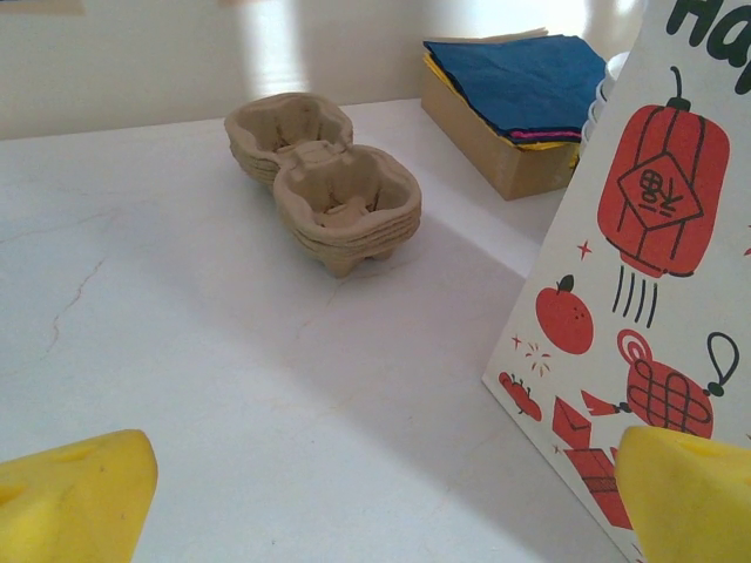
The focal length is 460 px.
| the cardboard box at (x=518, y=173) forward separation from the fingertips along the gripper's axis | 15 inches |
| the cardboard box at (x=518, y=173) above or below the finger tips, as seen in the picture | Above |
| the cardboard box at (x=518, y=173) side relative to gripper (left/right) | Right |
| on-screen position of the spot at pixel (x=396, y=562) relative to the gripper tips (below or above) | Below |
